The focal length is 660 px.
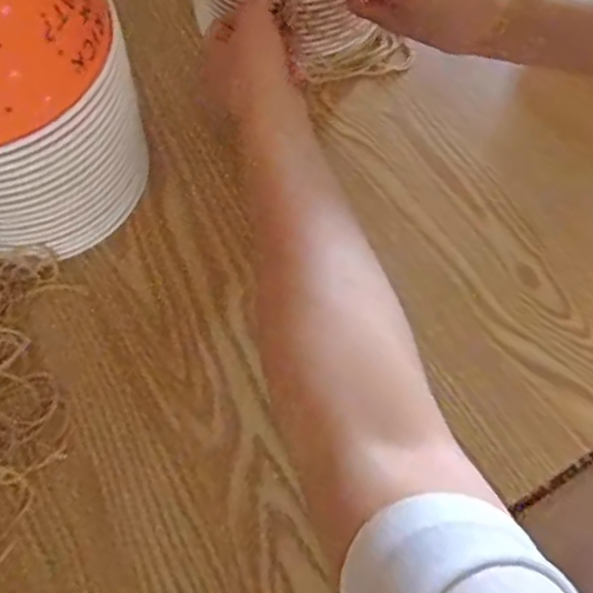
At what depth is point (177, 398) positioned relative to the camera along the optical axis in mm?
420

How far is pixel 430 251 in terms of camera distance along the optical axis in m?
0.468

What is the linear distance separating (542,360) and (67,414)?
30.1 centimetres

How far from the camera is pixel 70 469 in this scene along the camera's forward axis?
15.61 inches

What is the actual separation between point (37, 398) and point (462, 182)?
0.331 meters

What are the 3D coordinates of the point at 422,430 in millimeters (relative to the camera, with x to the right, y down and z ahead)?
(52, 55, 300)

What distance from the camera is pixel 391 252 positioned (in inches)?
18.35

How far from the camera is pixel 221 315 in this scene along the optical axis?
443mm

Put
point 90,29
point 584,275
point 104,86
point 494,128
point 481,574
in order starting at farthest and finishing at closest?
1. point 494,128
2. point 584,275
3. point 104,86
4. point 90,29
5. point 481,574

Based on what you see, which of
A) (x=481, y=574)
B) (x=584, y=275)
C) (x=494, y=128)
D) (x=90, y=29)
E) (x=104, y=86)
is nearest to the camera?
(x=481, y=574)

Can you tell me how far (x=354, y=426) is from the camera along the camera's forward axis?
0.953ft

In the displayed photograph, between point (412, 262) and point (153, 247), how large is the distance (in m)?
0.180

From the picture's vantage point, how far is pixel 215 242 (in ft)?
1.507

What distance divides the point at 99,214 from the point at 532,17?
1.003 ft

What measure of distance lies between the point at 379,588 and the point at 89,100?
30.1cm

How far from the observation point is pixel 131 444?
1.333 feet

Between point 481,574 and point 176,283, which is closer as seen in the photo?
point 481,574

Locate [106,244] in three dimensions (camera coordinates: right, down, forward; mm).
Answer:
(-135, -37, 453)

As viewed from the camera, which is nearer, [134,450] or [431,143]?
[134,450]

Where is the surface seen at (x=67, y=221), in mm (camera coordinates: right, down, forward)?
(-155, -51, 425)

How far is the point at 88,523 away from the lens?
389mm

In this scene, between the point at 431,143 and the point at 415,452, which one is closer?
the point at 415,452

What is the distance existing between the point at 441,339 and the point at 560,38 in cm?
20.3
